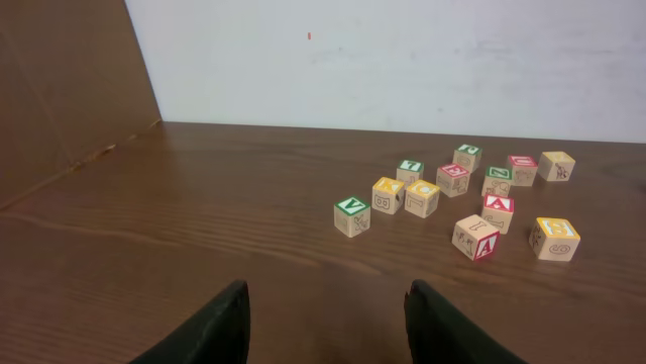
Measured sideways from the fingers, the position of the green-faced cube at pixel (350, 208) is 28 millimetres right.
The approach-axis offset between the TCP and the green-faced cube at pixel (350, 208) is 239 millimetres.
The yellow-faced cube at pixel (422, 191) lies ahead of the gripper tips, along the gripper axis, by 268 millimetres.
The left-right offset of the yellow-faced cube at pixel (422, 191) with respect to the end effector is 113 millimetres right.
